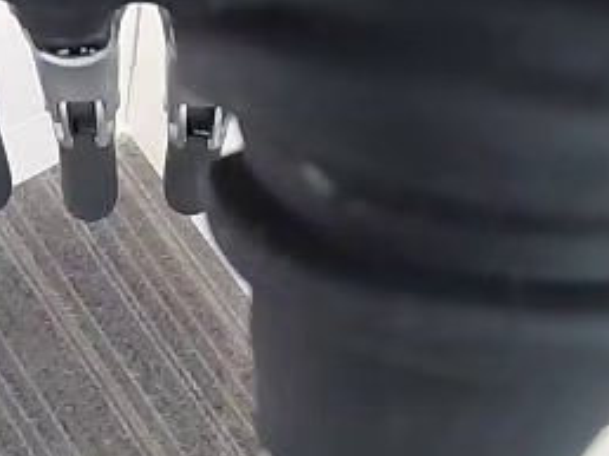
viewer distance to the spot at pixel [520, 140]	6.4cm
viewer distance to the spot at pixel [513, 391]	7.2cm
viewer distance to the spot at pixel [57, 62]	13.2cm
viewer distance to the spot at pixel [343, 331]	7.1cm
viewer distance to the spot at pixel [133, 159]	67.2cm
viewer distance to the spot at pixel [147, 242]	64.6cm
